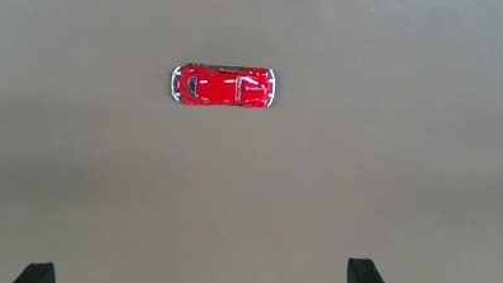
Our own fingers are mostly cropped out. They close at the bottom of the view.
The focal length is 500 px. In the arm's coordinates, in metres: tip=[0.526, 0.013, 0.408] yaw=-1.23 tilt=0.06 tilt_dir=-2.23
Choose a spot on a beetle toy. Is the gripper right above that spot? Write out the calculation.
Beetle toy: pixel (222, 84)
Spot straight below the gripper: (215, 91)
Gap right in the picture ≈ 0.007 m
Gap up in the picture ≈ 0.008 m
Picture right, in the arm's axes = (cos(yaw), sin(yaw)) = (cos(-1.23), sin(-1.23)) = (0.334, -0.942)
Picture up, in the arm's axes = (-sin(yaw), cos(yaw)) = (0.942, 0.334)
Move = gap right × picture right + gap up × picture up = 0.007 × (0.334, -0.942) + 0.008 × (0.942, 0.334) = (0.010, -0.004) m
Target = tip + move = (0.526, 0.013) + (0.010, -0.004) = (0.536, 0.009) m
Length of the move = √(0.010² + (-0.004)²) = 0.011 m
Lined up (within 0.02 m)? 0.011 < 0.02, so yes
